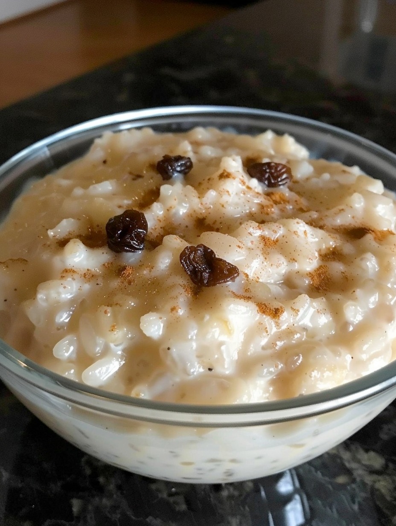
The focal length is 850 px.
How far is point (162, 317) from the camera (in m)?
0.216
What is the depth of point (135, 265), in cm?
23.4
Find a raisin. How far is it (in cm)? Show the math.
Location: (206, 267)
Edges: (180, 254), (235, 279)
Size in the image = √((235 − 180)² + (279 − 254)²) = 60 px
Physical size ≈ 1.6 cm
Distance = focal length × physical size ÷ size in the image = 850 × 1.6 ÷ 60 = 22.7 cm
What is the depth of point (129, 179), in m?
0.266
